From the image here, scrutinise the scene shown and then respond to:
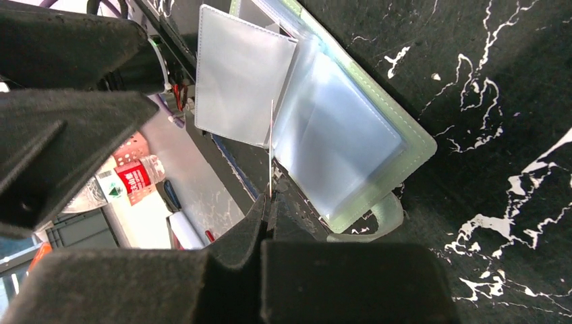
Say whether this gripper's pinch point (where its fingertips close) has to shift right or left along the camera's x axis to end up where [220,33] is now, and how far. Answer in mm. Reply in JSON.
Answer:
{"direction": "left", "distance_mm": 28}

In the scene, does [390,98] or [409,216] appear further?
[409,216]

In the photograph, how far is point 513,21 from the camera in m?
0.09

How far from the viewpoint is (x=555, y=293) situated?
11.3 cm

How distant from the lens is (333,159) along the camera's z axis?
17.1cm

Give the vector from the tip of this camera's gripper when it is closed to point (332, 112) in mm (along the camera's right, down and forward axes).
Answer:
(33, -46, 10)

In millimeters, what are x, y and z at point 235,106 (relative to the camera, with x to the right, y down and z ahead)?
(-33, -38, 192)

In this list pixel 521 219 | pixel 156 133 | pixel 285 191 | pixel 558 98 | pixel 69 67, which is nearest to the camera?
pixel 558 98

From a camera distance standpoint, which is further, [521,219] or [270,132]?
[270,132]

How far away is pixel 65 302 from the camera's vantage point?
0.03 meters

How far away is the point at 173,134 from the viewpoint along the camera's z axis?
47.0 centimetres

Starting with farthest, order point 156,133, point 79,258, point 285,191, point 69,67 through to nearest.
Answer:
point 156,133
point 285,191
point 69,67
point 79,258

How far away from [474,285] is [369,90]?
0.11 metres

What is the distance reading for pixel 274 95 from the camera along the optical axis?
0.594 ft

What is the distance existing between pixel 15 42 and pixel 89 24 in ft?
0.12

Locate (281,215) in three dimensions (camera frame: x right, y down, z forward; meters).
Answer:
(-0.002, 0.019, 0.108)

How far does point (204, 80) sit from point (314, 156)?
0.272 ft

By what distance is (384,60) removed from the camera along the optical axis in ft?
0.44

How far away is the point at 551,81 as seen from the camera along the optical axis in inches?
3.60

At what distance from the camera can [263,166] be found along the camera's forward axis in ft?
0.89

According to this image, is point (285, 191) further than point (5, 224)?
Yes

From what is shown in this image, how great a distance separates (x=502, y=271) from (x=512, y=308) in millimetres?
18

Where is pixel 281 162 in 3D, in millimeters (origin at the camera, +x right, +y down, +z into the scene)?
(-4, -2, 215)

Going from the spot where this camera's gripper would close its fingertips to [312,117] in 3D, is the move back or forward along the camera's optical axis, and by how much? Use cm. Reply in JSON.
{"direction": "forward", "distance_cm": 2.3}

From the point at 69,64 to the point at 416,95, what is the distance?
0.19 meters

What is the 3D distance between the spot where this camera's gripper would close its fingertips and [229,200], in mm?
231

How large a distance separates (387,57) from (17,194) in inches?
6.90
